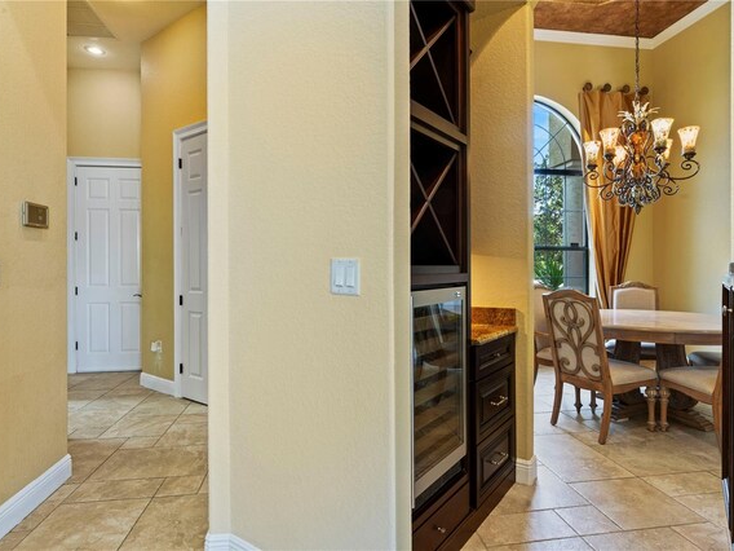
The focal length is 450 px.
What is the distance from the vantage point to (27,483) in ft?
7.57

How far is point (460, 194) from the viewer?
2122 millimetres

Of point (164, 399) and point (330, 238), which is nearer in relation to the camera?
point (330, 238)

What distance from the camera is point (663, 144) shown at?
3480mm

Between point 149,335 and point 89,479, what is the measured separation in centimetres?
209

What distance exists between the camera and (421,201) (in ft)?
6.38

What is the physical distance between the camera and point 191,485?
8.30 feet

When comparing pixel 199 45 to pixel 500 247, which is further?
pixel 199 45

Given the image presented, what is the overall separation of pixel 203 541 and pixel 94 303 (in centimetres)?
406

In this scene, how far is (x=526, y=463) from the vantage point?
2529 mm

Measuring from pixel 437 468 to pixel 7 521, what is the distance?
2002 mm

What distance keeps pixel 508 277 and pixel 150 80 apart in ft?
13.0

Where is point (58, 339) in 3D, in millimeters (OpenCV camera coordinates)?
(-1766, 367, 2625)

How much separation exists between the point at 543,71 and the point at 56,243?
17.9 feet

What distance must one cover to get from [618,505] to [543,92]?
15.9 ft

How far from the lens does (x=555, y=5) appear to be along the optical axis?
4857 mm

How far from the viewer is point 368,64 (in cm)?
145

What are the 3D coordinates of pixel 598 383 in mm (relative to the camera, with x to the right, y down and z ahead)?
(1618, 752, 3110)

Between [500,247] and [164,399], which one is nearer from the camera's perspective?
[500,247]

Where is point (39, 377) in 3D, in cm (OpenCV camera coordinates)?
(-175, 54, 244)

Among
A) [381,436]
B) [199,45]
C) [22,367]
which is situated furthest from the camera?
[199,45]

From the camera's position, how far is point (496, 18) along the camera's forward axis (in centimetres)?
250

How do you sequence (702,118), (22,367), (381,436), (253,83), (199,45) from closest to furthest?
1. (381,436)
2. (253,83)
3. (22,367)
4. (199,45)
5. (702,118)
